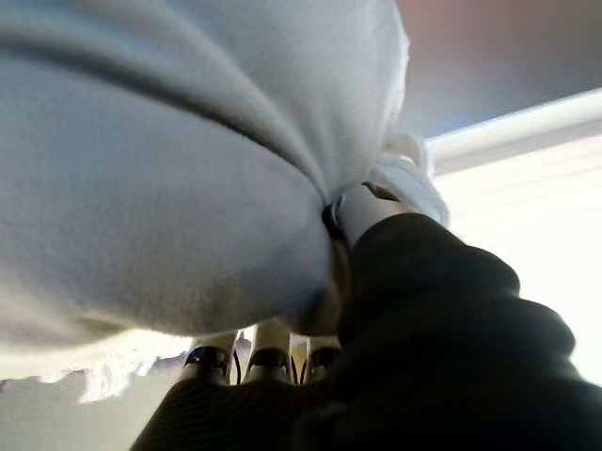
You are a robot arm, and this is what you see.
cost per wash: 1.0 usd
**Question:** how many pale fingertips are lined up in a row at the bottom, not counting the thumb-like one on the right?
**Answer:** three fingertips

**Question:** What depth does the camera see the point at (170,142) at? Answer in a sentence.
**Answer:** From where the picture was taken, the point at (170,142) is about 64 millimetres away.

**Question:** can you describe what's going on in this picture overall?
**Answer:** a dark robotic hand with pale fingertips is gripping a big piece of soft, whitish fabric that fills much of the upper left. the cloth bunches into folds where it's pinched. behind it there's a grey surface and a very bright area on the right.

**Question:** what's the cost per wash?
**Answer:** it's 1.0 usd per wash.

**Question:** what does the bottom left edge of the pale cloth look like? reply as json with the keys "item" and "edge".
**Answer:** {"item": "pale cloth", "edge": "frayed, fringe-like"}

